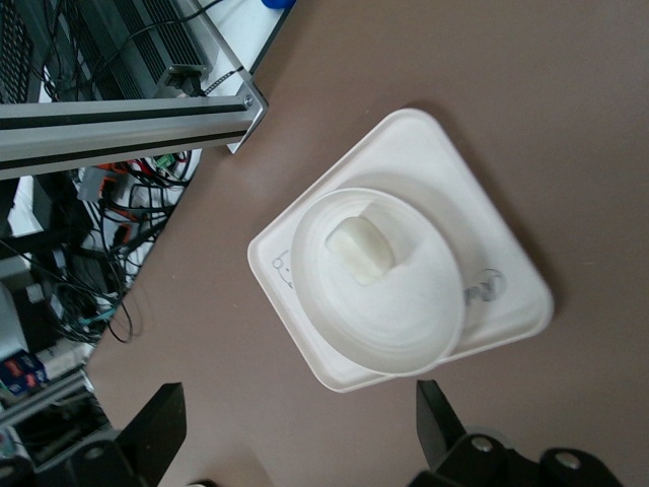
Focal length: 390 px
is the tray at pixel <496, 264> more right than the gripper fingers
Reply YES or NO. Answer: YES
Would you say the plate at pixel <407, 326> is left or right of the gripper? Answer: right
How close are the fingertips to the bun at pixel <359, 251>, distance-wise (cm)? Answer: 23.4
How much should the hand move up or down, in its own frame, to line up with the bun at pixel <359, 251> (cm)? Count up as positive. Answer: 2.8
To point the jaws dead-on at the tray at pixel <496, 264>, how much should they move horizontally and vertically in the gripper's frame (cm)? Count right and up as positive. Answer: [15.5, 2.4]
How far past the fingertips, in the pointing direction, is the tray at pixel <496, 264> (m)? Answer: 0.168
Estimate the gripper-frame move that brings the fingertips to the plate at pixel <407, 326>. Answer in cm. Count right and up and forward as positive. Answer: [9.5, -5.0, 23.2]
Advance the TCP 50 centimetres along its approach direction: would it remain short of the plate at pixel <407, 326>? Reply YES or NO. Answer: NO
